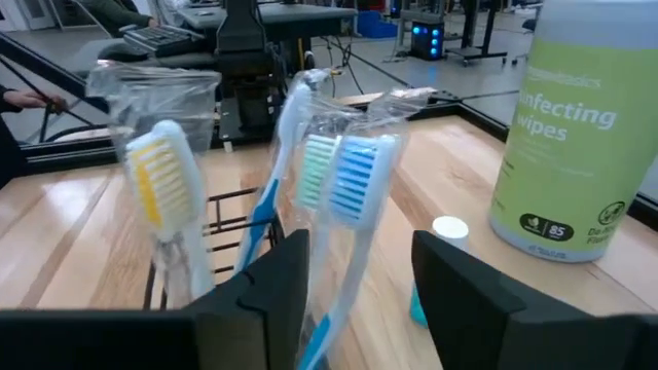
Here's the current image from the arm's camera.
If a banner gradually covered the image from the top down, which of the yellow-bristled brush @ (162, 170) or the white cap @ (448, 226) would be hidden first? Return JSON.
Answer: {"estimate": "the yellow-bristled brush"}
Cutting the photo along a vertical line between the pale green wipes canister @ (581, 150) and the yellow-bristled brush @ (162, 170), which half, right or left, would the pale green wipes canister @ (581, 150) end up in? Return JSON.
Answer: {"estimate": "right"}
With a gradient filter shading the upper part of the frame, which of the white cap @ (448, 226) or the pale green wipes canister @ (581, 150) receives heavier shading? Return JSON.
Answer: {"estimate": "the pale green wipes canister"}
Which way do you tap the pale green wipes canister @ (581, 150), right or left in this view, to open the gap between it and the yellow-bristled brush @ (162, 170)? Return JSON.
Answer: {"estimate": "right"}
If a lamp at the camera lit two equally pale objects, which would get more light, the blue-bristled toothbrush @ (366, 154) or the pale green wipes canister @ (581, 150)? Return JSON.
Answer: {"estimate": "the blue-bristled toothbrush"}
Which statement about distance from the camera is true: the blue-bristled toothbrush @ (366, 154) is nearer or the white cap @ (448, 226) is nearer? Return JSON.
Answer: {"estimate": "the blue-bristled toothbrush is nearer"}
